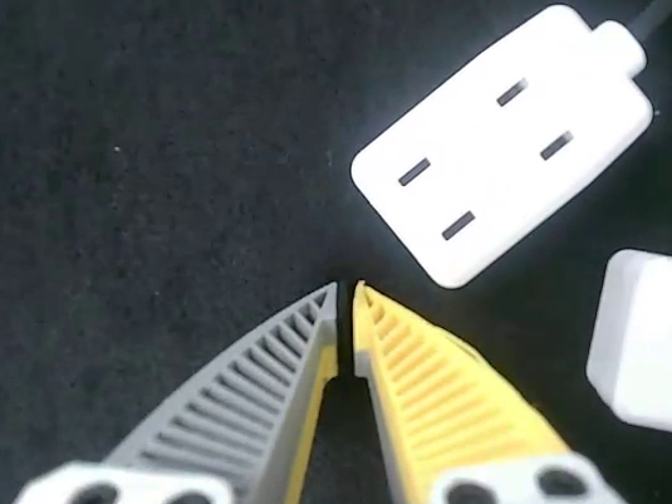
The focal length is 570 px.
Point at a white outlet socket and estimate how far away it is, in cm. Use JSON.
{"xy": [505, 176], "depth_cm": 9.7}
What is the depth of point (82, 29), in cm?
12.0
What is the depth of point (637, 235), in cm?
11.9
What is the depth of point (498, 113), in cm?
9.8
